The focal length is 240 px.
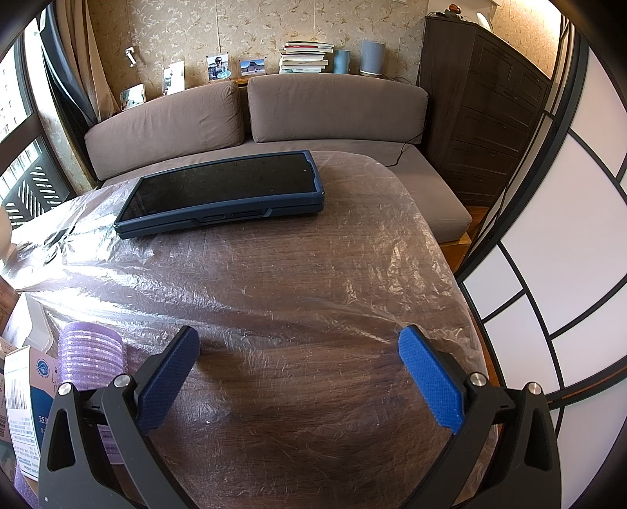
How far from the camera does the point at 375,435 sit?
0.08 m

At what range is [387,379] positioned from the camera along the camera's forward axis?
9.8 centimetres

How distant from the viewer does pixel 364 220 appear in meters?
0.16

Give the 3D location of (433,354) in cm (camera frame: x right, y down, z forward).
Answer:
(5.0, 3.5, 7.9)

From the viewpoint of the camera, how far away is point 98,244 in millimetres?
145

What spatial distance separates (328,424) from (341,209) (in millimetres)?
131

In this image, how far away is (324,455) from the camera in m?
0.08

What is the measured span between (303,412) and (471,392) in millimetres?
69

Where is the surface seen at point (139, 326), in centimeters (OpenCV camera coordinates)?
(-9.3, 3.5, 11.0)

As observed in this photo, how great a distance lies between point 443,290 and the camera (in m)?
0.12

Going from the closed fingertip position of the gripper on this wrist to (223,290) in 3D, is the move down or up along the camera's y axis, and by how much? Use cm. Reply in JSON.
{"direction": "up", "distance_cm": 2.2}

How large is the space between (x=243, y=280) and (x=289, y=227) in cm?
4.6

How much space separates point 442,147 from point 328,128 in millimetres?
641

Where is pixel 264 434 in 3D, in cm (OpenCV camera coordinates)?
(-1.7, 7.4, 8.4)

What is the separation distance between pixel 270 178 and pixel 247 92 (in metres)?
1.08

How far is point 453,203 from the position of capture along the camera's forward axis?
89.8 cm

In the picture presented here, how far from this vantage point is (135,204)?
146mm

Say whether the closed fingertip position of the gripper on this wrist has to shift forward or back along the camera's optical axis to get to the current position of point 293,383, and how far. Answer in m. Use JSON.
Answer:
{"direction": "back", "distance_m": 0.031}

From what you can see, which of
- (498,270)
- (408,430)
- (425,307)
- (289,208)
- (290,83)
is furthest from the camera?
(290,83)

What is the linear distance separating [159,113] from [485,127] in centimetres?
170.5

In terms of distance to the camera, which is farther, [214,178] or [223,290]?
[214,178]

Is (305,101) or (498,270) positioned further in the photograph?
(305,101)

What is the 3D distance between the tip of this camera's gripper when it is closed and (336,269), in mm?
38

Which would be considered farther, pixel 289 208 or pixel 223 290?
pixel 289 208

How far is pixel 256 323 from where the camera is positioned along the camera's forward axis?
0.376 ft

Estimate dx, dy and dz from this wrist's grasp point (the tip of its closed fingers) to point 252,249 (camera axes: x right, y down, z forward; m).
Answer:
(-0.032, -0.045, 0.012)

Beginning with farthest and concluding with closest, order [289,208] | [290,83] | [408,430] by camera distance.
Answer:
[290,83], [289,208], [408,430]
